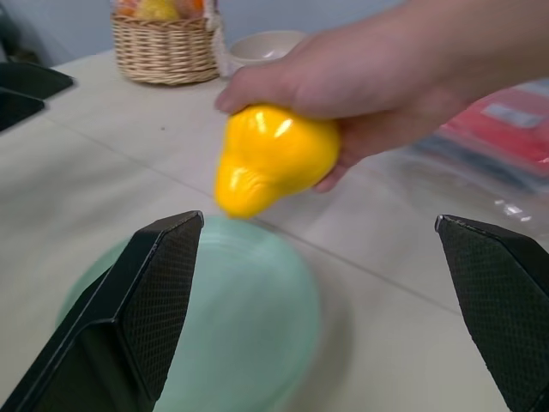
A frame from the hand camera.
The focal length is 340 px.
Which of these two is further from the camera: the surface at x=153, y=377, the surface at x=335, y=268?
Answer:
the surface at x=335, y=268
Which of these two is further from the camera: the surface at x=405, y=124, the surface at x=366, y=65?
Answer:
the surface at x=405, y=124
Which of these two is further from the camera: the surface at x=227, y=192, the surface at x=280, y=314?
Answer:
the surface at x=280, y=314
